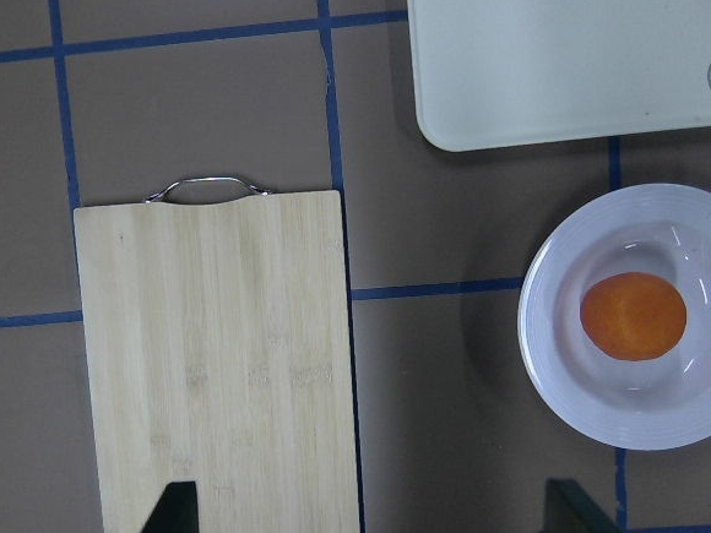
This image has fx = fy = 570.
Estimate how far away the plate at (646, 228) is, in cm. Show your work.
Actual size ≈ 21.6 cm
Edge pixels: (614, 191), (614, 445)
Apparent size = 445 − 191 = 254 px
Distance = focal length × actual size / apparent size = 570 × 21.6 / 254 = 48.5 cm
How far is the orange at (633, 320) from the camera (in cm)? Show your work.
Actual size ≈ 7.1 cm
Edge pixels: (633, 272), (633, 360)
Apparent size = 360 − 272 = 88 px
Distance = focal length × actual size / apparent size = 570 × 7.1 / 88 = 46.0 cm
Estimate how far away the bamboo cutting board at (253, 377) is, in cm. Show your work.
Actual size ≈ 24.3 cm
Edge pixels: (90, 389), (350, 370)
Apparent size = √((350 − 90)² + (389 − 370)²) = 261 px
Distance = focal length × actual size / apparent size = 570 × 24.3 / 261 = 53.1 cm
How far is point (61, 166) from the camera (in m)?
0.523
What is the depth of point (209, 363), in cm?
52.2
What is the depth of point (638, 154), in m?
0.494
